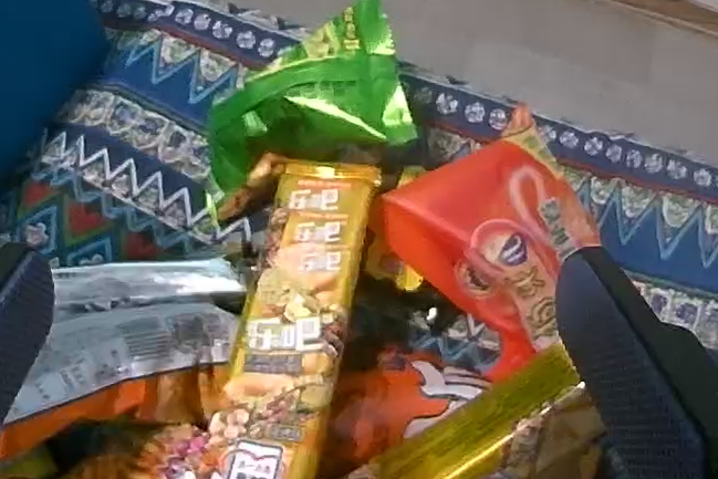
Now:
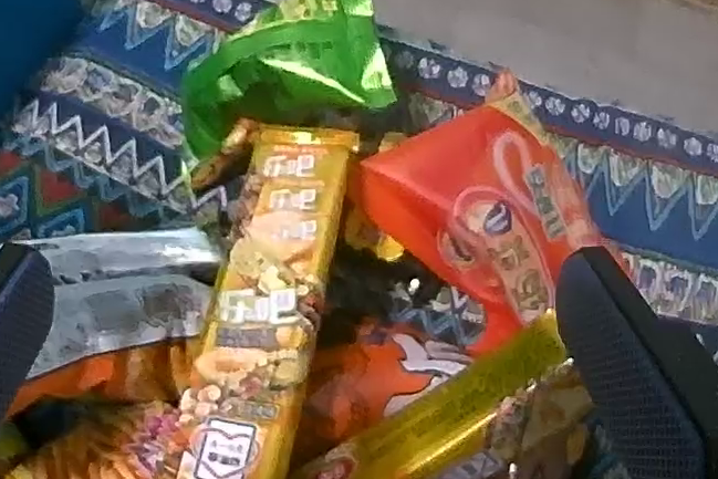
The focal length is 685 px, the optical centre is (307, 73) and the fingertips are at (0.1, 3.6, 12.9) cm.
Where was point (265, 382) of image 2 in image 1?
[292, 406]
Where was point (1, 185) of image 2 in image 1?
[30, 214]
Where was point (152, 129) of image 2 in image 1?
[178, 162]
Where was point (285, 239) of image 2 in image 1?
[311, 270]
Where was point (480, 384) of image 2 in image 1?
[497, 407]
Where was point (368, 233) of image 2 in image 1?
[389, 264]
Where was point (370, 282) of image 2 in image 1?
[390, 311]
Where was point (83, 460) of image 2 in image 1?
out of view
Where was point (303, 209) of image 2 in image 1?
[328, 241]
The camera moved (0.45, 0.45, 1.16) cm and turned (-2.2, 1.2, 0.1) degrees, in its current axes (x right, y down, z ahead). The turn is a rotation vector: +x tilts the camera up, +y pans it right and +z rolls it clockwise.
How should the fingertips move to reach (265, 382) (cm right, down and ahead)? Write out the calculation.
Match in image 1: (292, 406)
Lens distortion: too large to triangulate
Depth by eye ≈ 21.5 cm
Right of the camera ≈ -1.4 cm
Down from the camera ≈ 10.5 cm
Offset = (right, down, depth) - fingertips = (-1.4, 10.5, 21.5) - (0.1, 3.6, 12.9) = (-1.5, 6.9, 8.6) cm
Between the fingers? no
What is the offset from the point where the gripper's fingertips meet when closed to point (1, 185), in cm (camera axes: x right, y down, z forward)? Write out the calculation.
Match in image 1: (30, 214)
Lens distortion: too large to triangulate
Depth by eye ≈ 33.9 cm
Right of the camera ≈ -16.5 cm
Down from the camera ≈ 6.0 cm
Offset = (right, down, depth) - fingertips = (-16.5, 6.0, 33.9) - (0.1, 3.6, 12.9) = (-16.6, 2.4, 21.0) cm
Between the fingers? no
